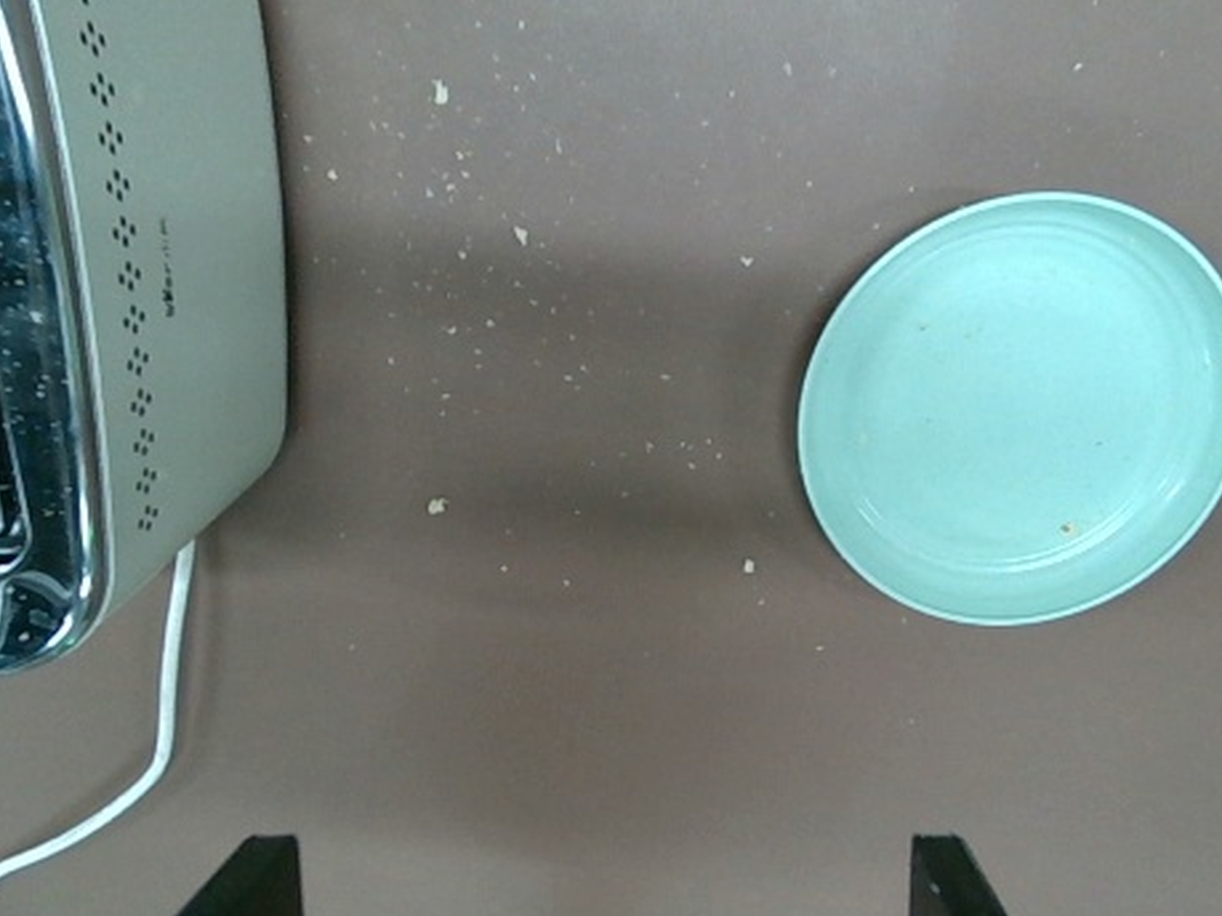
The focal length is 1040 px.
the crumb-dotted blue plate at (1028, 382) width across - 0.20 m
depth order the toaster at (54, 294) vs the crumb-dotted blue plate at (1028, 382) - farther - The crumb-dotted blue plate
